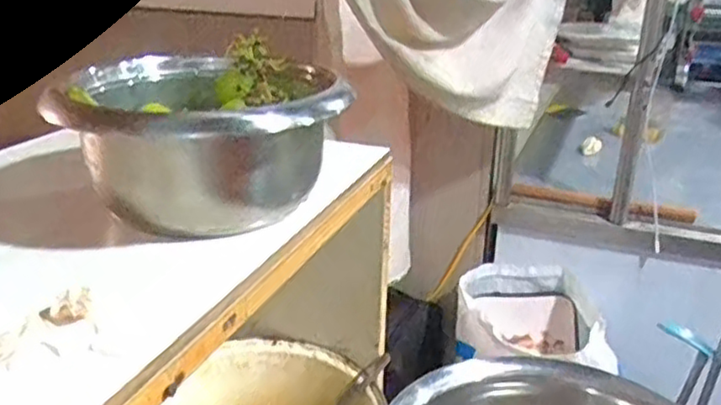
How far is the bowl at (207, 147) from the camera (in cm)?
46.7
